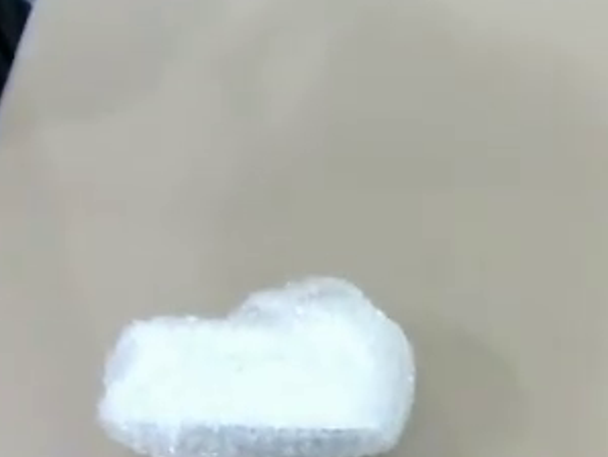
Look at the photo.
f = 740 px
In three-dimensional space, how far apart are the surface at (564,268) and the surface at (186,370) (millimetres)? 225 mm.
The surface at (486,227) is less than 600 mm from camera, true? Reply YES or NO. YES.
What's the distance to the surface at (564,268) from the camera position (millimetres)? 416 mm.
